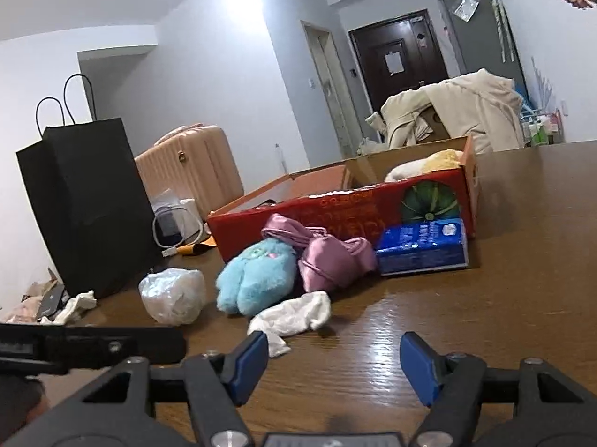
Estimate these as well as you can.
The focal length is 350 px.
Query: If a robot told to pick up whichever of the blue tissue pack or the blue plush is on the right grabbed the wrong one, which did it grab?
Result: The blue plush.
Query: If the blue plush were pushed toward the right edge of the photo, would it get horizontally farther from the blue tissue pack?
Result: No.
